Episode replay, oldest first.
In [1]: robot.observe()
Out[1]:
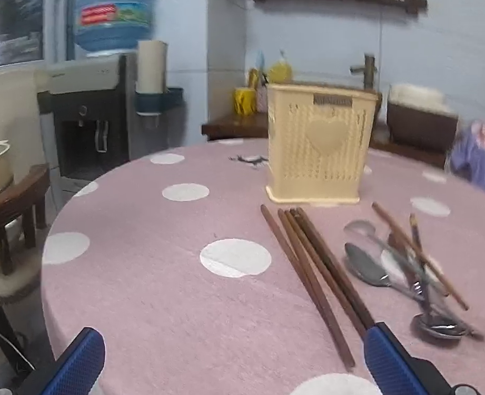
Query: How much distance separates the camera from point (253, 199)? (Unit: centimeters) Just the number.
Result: 45.0
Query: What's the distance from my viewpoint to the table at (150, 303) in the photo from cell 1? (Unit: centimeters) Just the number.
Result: 24.1
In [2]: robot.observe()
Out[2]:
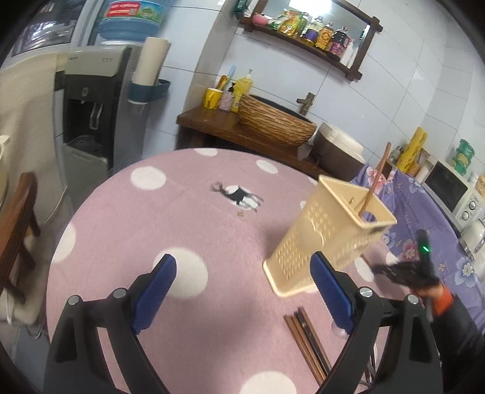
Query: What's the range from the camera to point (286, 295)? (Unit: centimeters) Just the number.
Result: 22.8
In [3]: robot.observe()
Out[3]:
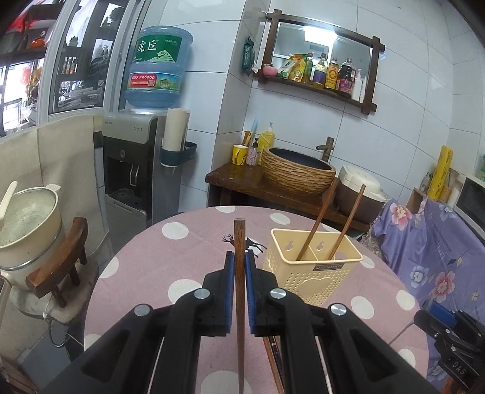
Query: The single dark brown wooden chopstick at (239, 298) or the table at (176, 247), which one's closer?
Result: single dark brown wooden chopstick
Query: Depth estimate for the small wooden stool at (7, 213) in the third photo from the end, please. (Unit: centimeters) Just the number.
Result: 40.8
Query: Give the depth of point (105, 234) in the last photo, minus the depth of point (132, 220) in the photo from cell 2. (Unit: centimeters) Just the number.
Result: 67.4
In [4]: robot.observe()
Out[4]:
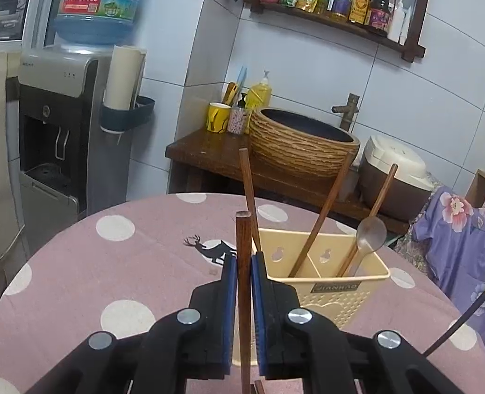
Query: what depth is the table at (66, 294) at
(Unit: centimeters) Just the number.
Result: 30.7
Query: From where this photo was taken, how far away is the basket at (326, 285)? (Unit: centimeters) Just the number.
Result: 23.7
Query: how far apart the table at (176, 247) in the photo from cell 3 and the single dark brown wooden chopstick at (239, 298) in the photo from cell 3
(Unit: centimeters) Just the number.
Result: 33.7
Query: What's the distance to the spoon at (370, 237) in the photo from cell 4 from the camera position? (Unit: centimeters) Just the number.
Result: 29.2
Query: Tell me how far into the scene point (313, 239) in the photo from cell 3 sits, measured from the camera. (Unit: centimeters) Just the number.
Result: 29.8
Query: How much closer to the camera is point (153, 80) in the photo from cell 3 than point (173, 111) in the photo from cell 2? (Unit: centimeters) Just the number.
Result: 9.4
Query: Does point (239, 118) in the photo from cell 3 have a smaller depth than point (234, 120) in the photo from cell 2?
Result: no
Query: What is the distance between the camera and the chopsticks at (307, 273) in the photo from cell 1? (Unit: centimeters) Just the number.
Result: 28.0
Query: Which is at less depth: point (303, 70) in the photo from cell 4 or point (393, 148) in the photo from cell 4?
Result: point (393, 148) in the photo from cell 4
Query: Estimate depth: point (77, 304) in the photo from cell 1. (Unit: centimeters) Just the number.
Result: 23.3
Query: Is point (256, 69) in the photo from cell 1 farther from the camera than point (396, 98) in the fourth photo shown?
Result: yes
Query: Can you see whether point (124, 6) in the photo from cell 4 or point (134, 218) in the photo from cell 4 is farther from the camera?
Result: point (124, 6) in the photo from cell 4
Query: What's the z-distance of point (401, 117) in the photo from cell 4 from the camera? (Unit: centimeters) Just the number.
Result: 106.6
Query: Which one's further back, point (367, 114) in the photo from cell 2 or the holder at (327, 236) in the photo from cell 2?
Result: point (367, 114) in the photo from cell 2
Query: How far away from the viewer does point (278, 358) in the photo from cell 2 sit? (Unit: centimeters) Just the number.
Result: 15.3
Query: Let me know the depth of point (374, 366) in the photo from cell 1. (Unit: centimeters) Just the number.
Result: 9.5
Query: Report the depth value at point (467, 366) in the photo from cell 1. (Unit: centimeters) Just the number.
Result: 17.0
